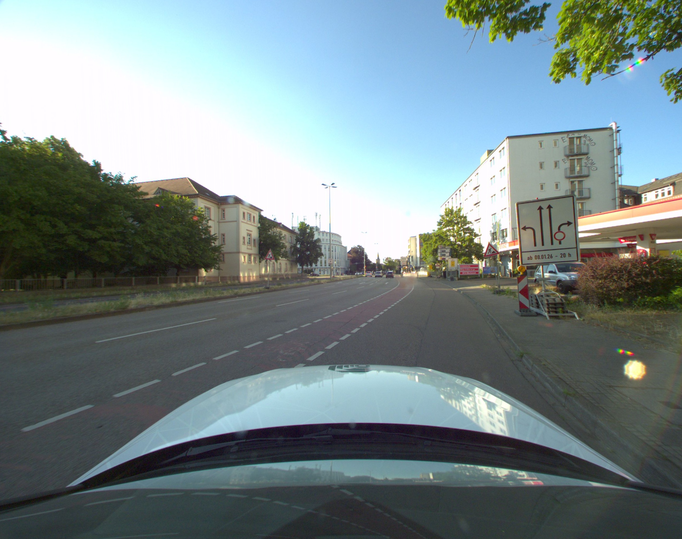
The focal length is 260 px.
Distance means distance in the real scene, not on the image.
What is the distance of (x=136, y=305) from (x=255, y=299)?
5.18 metres

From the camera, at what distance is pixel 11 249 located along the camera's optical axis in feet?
59.1

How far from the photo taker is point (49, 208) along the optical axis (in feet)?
64.3

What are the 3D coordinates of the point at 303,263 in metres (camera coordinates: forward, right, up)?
(70.92, -11.80, 1.21)

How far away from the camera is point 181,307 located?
10.4 meters

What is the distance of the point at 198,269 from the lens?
107 ft

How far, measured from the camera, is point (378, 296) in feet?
49.2

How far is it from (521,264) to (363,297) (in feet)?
26.5

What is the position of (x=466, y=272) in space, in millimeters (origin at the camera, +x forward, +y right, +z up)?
(34254, 16215, -589)

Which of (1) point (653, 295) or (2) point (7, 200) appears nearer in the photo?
(1) point (653, 295)

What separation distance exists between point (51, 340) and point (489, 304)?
43.1 feet

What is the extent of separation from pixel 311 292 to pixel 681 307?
16.0 metres

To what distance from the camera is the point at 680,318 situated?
5.51m

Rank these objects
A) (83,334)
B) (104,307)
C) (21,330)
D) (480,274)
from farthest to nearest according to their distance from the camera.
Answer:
(480,274), (104,307), (21,330), (83,334)

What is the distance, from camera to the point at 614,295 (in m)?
7.24

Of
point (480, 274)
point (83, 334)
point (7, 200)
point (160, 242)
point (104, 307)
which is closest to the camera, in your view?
point (83, 334)

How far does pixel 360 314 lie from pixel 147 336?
5.96 meters

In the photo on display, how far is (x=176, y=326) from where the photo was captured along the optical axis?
701cm

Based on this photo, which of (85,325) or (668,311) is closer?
(668,311)

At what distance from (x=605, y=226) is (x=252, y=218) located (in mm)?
43229

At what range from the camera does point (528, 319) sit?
7.53 meters

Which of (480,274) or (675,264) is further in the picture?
(480,274)

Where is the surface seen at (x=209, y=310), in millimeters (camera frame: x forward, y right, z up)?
(9997, -5339, -1625)
